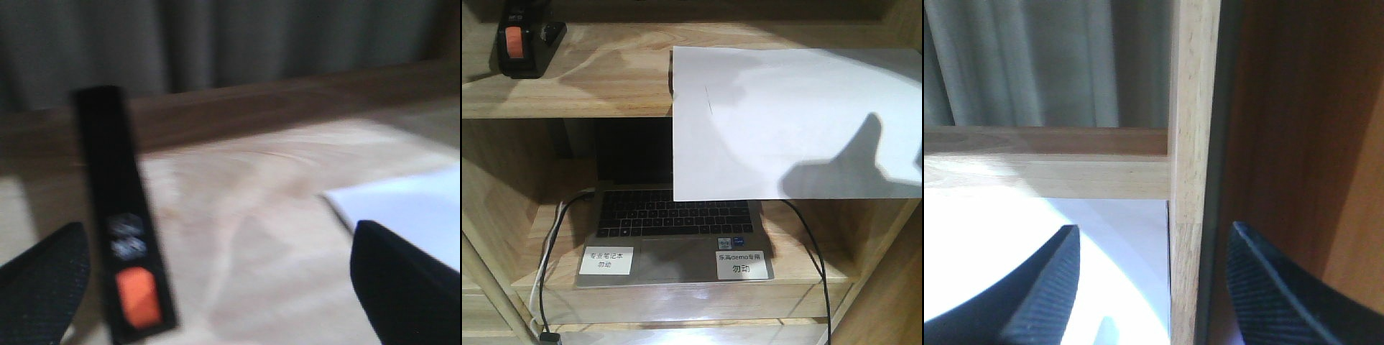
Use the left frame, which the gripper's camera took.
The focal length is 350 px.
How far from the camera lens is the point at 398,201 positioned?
0.289 metres

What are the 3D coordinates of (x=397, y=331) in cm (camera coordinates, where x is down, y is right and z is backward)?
(4.7, 4.7, -9.5)

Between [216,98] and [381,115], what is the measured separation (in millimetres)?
176

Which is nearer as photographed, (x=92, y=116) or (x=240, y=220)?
(x=92, y=116)

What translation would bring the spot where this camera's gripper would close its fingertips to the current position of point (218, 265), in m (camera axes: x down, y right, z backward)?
(0.044, -0.003, -0.121)

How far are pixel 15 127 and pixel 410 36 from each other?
1.667 ft

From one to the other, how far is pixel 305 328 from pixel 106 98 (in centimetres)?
19.1

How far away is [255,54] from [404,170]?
9.18 inches

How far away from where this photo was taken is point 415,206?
0.286 m

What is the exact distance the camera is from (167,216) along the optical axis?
269 mm

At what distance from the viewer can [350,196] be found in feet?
0.957

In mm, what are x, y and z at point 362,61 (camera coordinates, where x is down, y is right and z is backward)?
(-132, 195, -502)

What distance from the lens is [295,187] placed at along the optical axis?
0.297 m

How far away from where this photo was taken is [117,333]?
0.185 m

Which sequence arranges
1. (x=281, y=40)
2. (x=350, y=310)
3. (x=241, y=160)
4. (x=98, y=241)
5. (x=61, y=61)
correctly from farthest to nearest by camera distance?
1. (x=281, y=40)
2. (x=61, y=61)
3. (x=241, y=160)
4. (x=350, y=310)
5. (x=98, y=241)

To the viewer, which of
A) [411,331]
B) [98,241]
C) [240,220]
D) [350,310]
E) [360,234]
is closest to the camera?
[411,331]

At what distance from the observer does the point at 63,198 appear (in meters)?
0.276

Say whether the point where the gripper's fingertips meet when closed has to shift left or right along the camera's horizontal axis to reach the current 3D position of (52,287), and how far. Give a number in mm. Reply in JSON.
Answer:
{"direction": "left", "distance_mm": 45}

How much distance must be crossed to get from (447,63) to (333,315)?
0.415m

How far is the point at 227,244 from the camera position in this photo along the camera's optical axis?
253mm

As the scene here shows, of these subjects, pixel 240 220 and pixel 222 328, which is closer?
pixel 222 328

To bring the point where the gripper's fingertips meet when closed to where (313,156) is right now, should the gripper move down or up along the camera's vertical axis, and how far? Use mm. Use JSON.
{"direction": "up", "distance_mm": 29}

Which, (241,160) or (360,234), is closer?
(360,234)

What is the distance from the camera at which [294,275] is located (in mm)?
238

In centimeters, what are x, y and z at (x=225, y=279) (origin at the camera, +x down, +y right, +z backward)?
(8.2, 0.2, -23.4)

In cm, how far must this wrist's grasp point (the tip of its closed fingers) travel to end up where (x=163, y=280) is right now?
8.6

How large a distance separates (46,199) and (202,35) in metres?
0.253
